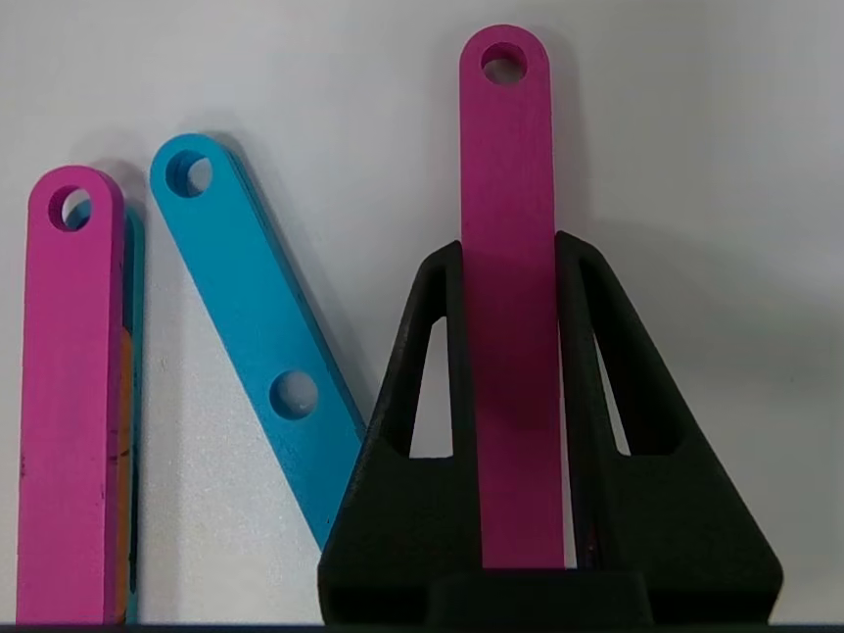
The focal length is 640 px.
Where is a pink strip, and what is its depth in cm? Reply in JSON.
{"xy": [73, 293], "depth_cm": 12.9}
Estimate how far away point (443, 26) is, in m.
0.13
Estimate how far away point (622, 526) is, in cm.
7.4
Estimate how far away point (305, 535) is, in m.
0.13
